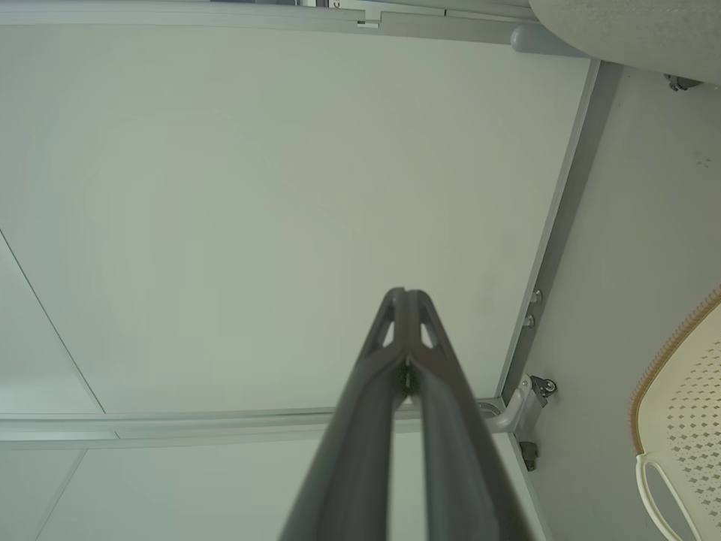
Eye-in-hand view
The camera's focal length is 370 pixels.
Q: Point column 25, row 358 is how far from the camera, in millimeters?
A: 983 millimeters
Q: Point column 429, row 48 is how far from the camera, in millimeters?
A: 622 millimeters
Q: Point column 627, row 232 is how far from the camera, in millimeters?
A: 636 millimeters
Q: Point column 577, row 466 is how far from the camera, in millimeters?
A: 798 millimeters
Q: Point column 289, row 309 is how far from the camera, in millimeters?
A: 918 millimeters
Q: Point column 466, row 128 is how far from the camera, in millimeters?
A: 691 millimeters
